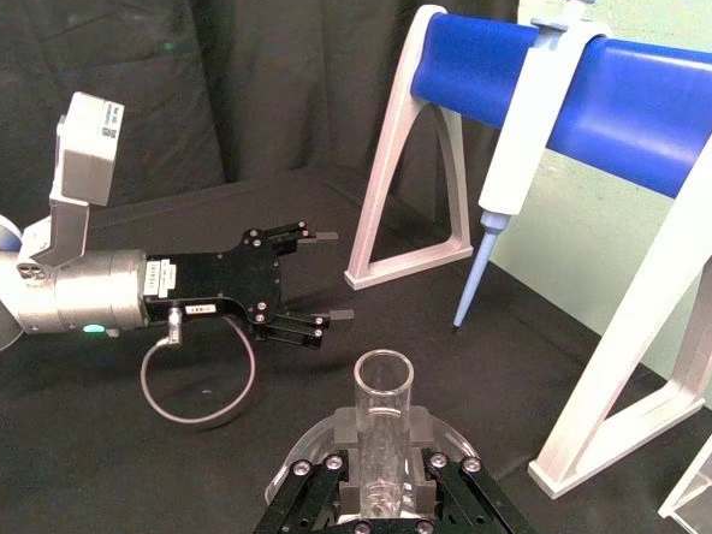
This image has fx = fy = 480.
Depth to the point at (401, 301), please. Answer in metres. Around 0.514 m
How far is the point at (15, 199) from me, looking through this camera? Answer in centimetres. Around 64.3 cm
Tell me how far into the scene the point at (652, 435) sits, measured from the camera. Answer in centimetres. Around 36.2 cm
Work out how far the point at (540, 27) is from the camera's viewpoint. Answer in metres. Around 0.279 m
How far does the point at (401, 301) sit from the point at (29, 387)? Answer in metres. Around 0.359 m
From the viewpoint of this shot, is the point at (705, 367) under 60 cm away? Yes
